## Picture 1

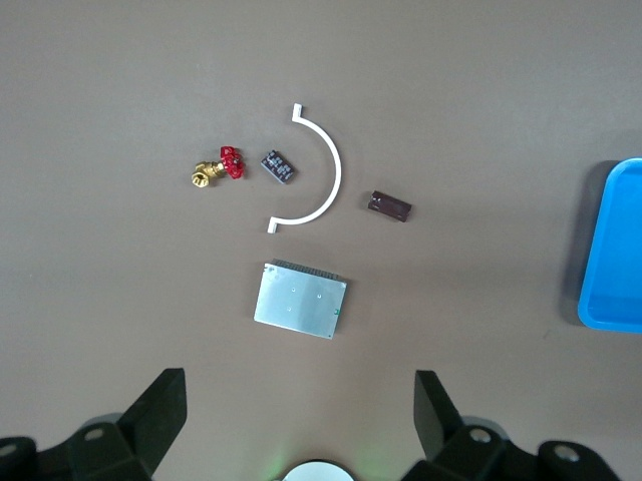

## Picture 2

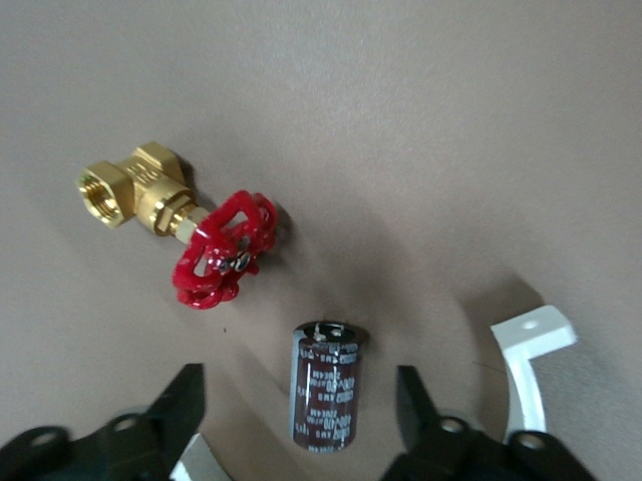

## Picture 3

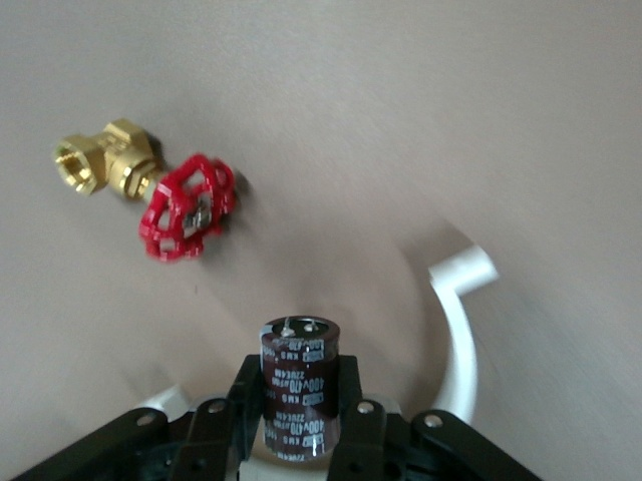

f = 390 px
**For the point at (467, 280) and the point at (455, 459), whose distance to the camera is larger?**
the point at (467, 280)

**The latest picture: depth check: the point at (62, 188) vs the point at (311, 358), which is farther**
the point at (62, 188)

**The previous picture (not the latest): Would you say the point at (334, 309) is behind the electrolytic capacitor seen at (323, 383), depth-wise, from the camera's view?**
yes

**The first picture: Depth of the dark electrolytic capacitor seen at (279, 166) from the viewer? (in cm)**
58.0 cm

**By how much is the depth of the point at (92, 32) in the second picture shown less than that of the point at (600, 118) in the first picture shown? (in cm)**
38.8 cm

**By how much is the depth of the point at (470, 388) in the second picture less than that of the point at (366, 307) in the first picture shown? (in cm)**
47.7 cm

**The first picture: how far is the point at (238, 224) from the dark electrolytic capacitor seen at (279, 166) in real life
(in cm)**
12.2 cm

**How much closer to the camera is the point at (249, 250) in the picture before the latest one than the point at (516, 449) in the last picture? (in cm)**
3.7 cm

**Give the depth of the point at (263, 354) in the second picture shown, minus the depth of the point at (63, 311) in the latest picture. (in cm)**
-3.6 cm

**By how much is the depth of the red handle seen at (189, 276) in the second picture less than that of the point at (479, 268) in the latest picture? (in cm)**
2.6 cm

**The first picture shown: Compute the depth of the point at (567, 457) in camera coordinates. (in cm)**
9.3 cm

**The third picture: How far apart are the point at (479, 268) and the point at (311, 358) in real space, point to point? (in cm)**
7.8 cm

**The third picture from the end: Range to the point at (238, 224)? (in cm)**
63.0 cm

